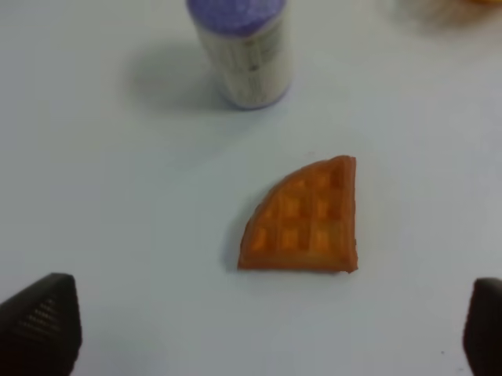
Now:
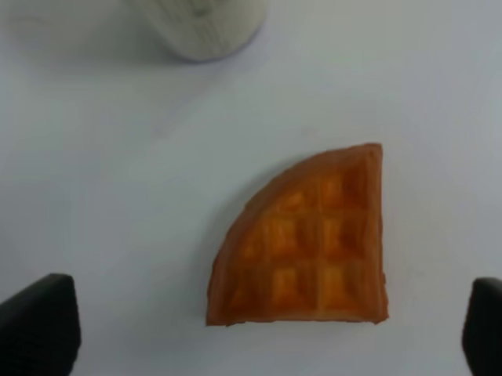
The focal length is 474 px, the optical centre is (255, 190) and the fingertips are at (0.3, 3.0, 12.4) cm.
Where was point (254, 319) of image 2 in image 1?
[268, 261]
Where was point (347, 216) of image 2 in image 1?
[331, 196]
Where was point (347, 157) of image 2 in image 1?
[333, 161]
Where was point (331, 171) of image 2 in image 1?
[322, 169]
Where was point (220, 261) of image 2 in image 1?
[249, 224]
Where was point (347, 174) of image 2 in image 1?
[333, 172]
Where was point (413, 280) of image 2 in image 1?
[376, 248]
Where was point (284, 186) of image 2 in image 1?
[292, 177]
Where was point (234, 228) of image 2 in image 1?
[260, 202]
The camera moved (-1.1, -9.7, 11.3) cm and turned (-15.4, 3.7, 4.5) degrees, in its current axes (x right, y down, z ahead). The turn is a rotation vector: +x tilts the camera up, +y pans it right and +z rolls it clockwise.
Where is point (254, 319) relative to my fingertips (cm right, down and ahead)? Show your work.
Match in image 1: (268, 261)
Lens distortion: small
Corrected for the turn = (268, 261) rotated by (15.4, -3.7, -4.5) degrees = (238, 133)
Parallax in y = 133 - 319 = -186 px
Pixels from centre = 133 - 190 = -57 px
Depth = (focal length * move down - pixels from centre * move ahead) / parallax = (474 * (-9.7) - (-57) * 11.3) / (-186) = (-4597.8 - (-644.1)) / (-186) = -3953.7 / (-186) = 21.3 cm
Right of the camera = (x - centre x) * depth / focal length = (254 - 255) * 21.3 / 474 = 0.0 cm
Down from the camera = (y - centre y) * depth / focal length = (319 - 190) * 21.3 / 474 = 5.8 cm
From the fingertips = (right, down, depth) - fingertips = (0.0, 5.8, 21.3) - (0.3, 3.0, 12.4) = (-0.3, 2.8, 8.9) cm
Between the fingers? no
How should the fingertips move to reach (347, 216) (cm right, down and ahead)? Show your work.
Match in image 1: (331, 196)
Lens distortion: small
Corrected for the turn = (331, 196) rotated by (15.4, -3.7, -4.5) degrees = (297, 61)
Parallax in y = 61 - 216 = -155 px
Pixels from centre = 61 - 190 = -129 px
Depth = (focal length * move down - pixels from centre * move ahead) / parallax = (474 * (-9.7) - (-129) * 11.3) / (-155) = (-4597.8 - (-1457.7)) / (-155) = -3140.1 / (-155) = 20.3 cm
Right of the camera = (x - centre x) * depth / focal length = (347 - 255) * 20.3 / 474 = 3.9 cm
Down from the camera = (y - centre y) * depth / focal length = (216 - 190) * 20.3 / 474 = 1.1 cm
From the fingertips = (right, down, depth) - fingertips = (3.9, 1.1, 20.3) - (0.3, 3.0, 12.4) = (3.6, -1.9, 7.9) cm
Between the fingers? no
